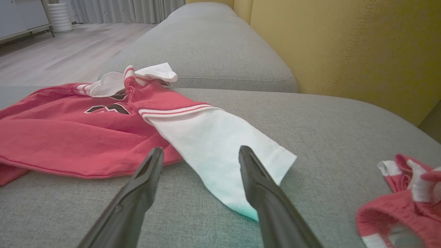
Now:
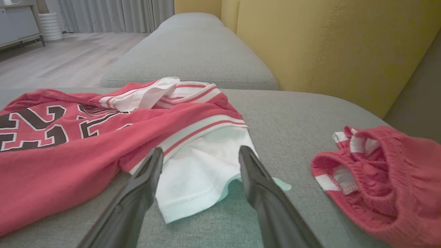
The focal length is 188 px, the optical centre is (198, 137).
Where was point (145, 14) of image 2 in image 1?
[155, 4]
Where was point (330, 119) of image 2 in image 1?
[371, 138]
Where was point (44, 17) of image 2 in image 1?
[53, 7]
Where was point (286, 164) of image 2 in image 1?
[320, 212]
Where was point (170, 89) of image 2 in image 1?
moved
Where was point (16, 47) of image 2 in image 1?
[26, 37]
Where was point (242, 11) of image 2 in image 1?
[257, 0]
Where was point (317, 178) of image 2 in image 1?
[365, 239]
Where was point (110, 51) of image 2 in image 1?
[118, 43]
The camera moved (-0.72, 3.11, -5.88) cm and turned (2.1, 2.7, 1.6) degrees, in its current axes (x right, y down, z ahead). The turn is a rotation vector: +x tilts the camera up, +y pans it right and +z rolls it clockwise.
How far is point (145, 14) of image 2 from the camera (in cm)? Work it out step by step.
Same point in image 1: (155, 4)
Lens distortion: small
With the camera's turn undone = (155, 4) rotated by (-2.1, -2.7, -1.6) degrees = (143, 14)
Shift in x = 143 − 145 = -2 px, too small to triangulate
Estimated depth ≈ 300.8 cm
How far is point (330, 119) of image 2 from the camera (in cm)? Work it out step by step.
Same point in image 1: (371, 138)
Lens distortion: too large to triangulate
Estimated depth ≈ 29.0 cm
